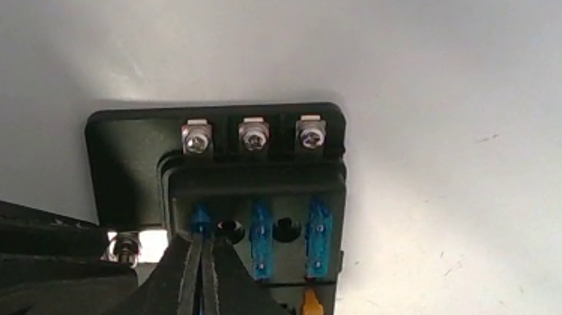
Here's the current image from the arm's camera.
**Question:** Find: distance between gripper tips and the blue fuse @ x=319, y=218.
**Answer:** Looks like 3 centimetres.

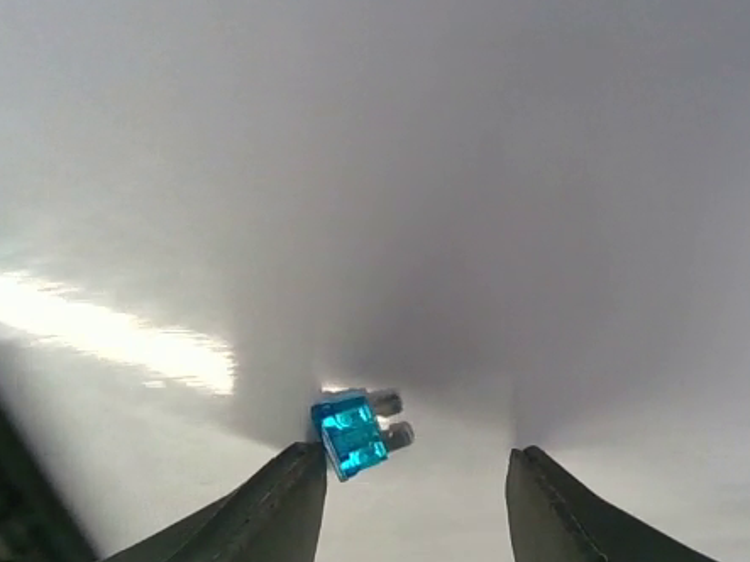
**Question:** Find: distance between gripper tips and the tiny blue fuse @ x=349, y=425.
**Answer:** Looks like 2 centimetres.

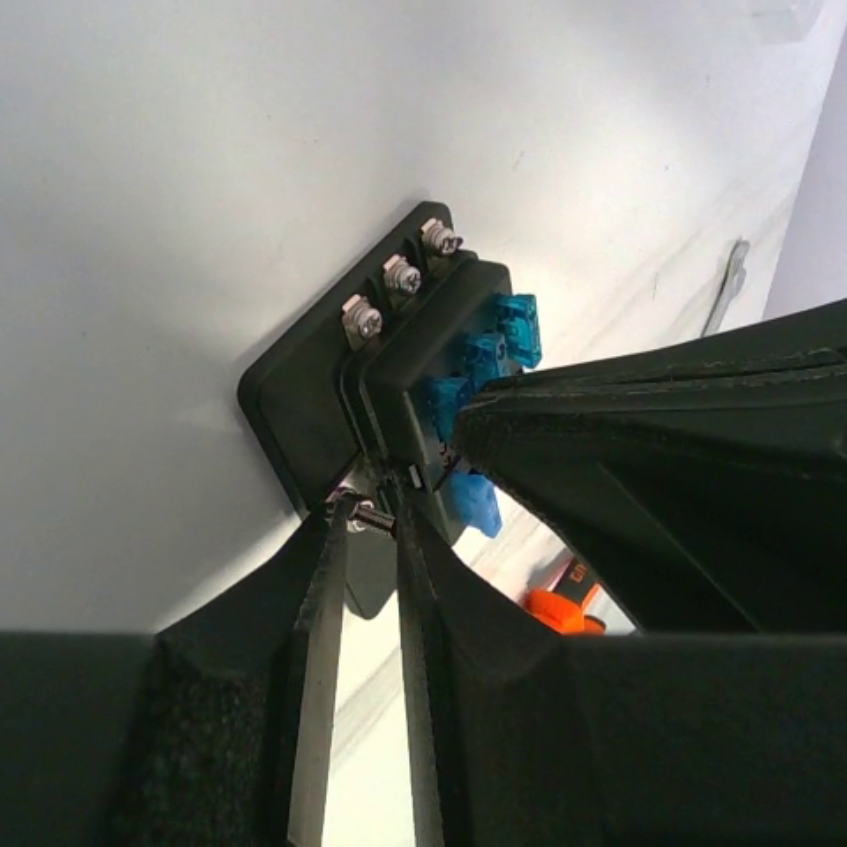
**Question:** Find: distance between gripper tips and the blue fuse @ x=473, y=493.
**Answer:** Looks like 3 centimetres.

